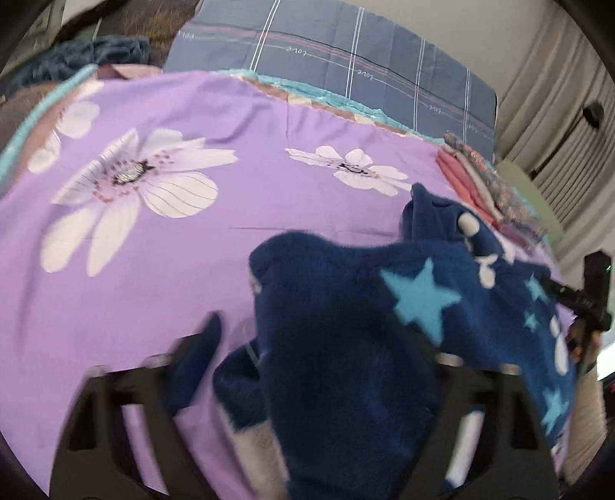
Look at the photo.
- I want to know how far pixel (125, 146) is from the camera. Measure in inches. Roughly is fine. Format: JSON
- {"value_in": 8}
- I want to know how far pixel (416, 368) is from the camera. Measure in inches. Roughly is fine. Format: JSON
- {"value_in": 3}
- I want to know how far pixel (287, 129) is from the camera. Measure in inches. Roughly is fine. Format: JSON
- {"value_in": 18}
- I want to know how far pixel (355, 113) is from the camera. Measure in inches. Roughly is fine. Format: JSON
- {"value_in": 24}
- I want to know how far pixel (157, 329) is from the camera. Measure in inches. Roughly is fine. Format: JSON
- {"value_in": 5}
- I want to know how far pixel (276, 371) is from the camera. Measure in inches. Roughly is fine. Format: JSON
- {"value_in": 3}
